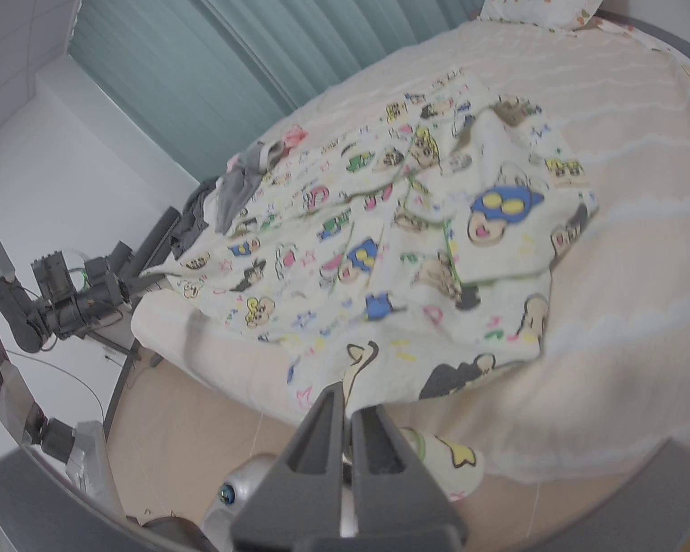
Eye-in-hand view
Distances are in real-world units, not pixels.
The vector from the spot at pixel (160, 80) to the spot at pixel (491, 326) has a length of 265.0 cm.
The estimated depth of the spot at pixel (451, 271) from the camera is 15.4 cm.
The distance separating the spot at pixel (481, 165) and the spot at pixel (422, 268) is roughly 11.8 cm.
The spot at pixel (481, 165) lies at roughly 18.2 cm from the camera.
